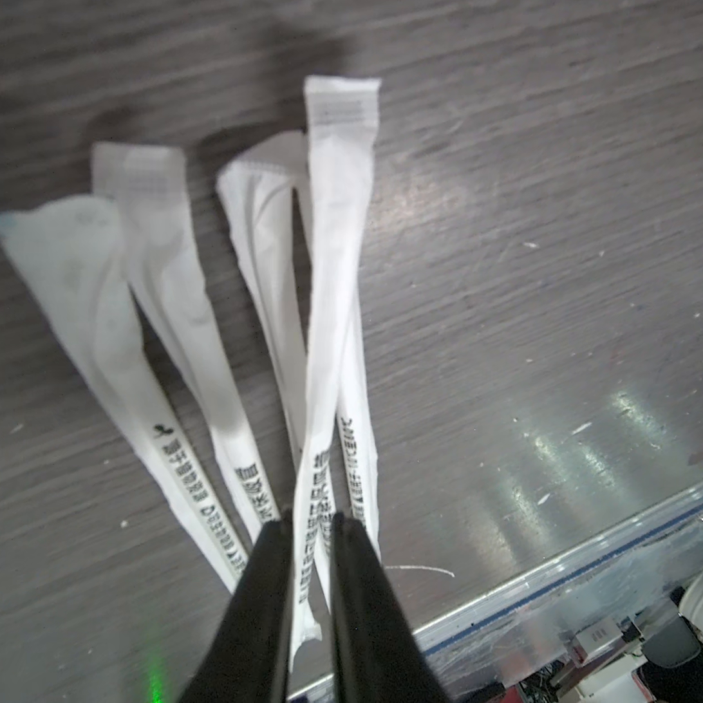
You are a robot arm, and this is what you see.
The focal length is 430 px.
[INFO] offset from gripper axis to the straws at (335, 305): 0.6 cm to the right, 5.0 cm up
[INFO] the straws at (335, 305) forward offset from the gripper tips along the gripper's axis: 1.2 cm
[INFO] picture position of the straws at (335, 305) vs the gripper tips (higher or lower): higher
